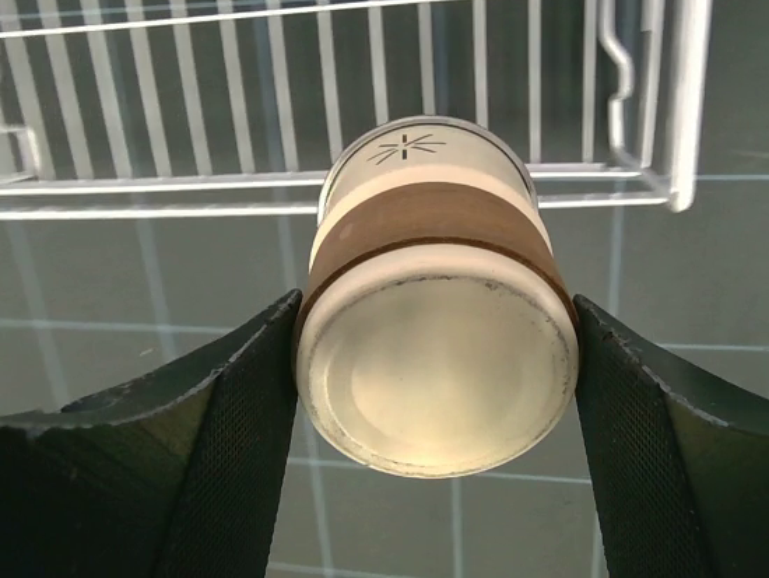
How long is the tan cup seen at (436, 350) from one end to the other? In cm, please. Tell me briefly. Looks like 10.3 cm.
Hey, how wide's the tan cup seen at (436, 350)? In cm, please. Answer in a sentence. I'd say 5.8 cm.
